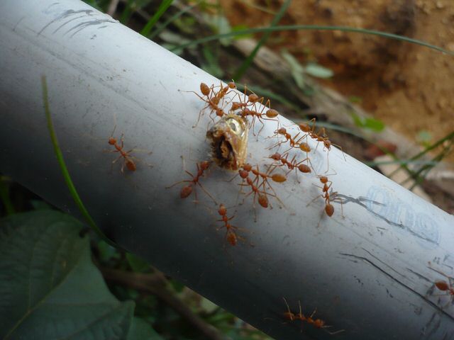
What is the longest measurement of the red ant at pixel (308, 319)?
about 1.1 centimetres
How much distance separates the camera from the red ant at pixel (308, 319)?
about 12.5 centimetres
